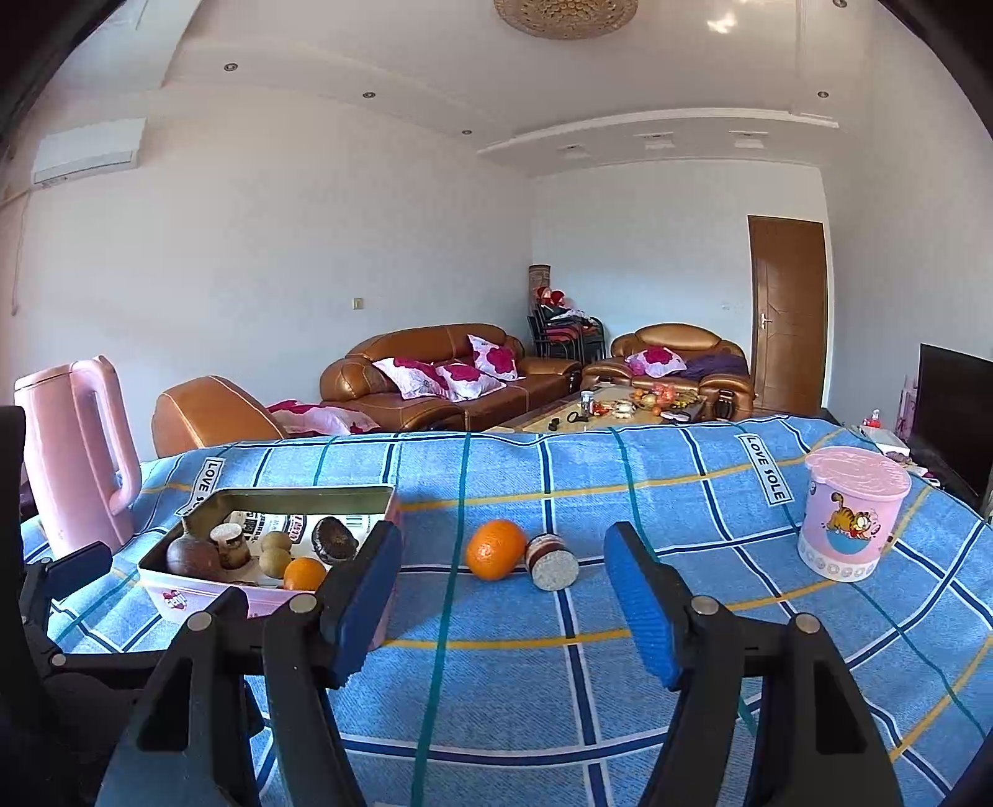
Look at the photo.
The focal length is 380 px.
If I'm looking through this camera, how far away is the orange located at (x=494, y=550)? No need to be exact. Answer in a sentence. The orange located at (x=494, y=550) lies at roughly 250 mm from the camera.
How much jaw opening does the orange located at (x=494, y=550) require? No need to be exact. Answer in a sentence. Edge to edge, the orange located at (x=494, y=550) spans 35 mm.
